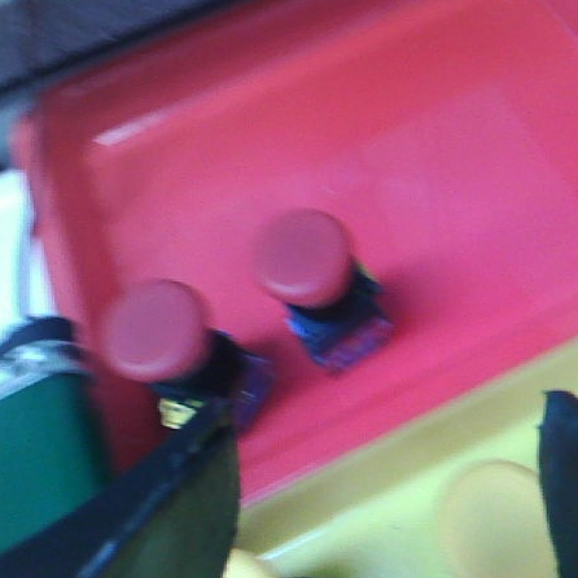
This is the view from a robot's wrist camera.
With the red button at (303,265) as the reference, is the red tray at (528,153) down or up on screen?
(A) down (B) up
B

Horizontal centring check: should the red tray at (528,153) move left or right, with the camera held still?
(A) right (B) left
B

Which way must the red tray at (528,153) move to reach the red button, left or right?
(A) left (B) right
A

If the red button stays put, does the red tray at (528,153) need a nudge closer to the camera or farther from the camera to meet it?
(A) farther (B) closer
B

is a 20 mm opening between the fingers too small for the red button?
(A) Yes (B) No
A

